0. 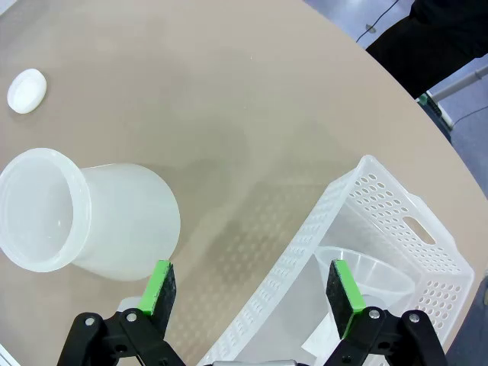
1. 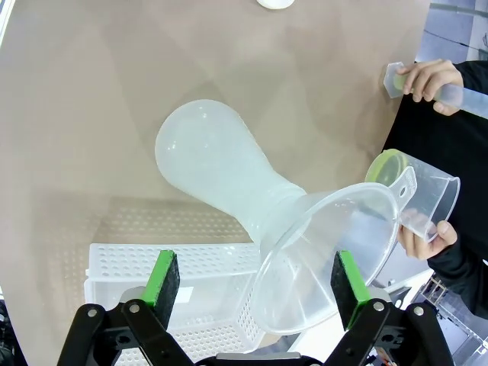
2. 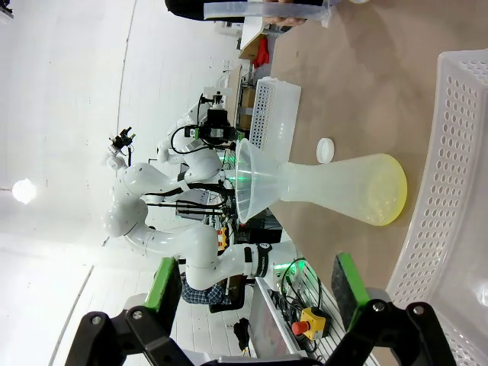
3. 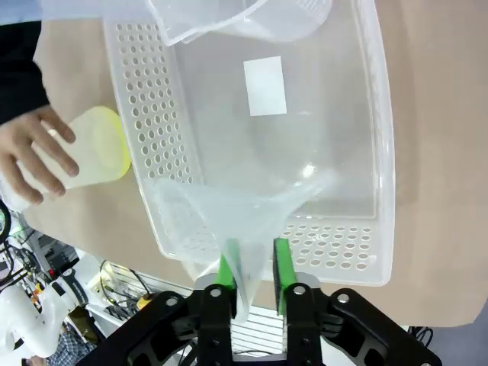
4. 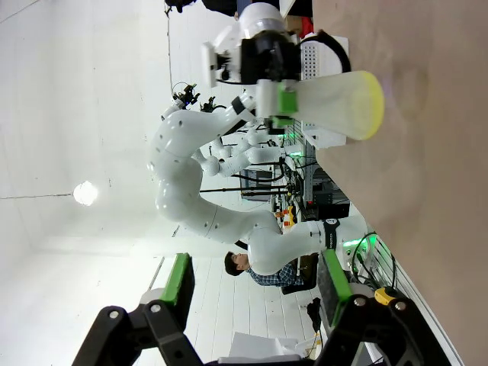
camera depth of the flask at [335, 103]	36.6 centimetres
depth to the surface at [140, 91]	430.4 centimetres
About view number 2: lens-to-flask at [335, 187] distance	31.5 centimetres
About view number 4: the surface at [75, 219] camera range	473.1 centimetres
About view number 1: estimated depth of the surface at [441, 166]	40.3 centimetres
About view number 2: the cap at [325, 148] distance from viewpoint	54.4 centimetres
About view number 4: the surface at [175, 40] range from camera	402.6 centimetres
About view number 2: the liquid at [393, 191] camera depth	32.2 centimetres
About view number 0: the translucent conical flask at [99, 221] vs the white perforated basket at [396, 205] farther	The white perforated basket
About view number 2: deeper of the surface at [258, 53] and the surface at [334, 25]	The surface at [258, 53]
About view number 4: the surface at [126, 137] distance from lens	458.1 centimetres
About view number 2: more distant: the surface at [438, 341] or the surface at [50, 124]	The surface at [50, 124]
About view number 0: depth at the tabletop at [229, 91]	27.6 centimetres
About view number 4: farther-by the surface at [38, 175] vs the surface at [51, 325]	161.6 centimetres
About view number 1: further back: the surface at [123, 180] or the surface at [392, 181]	The surface at [392, 181]
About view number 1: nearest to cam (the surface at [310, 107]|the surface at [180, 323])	The surface at [310, 107]
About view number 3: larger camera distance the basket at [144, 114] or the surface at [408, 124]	The basket at [144, 114]
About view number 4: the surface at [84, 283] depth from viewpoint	314.6 centimetres
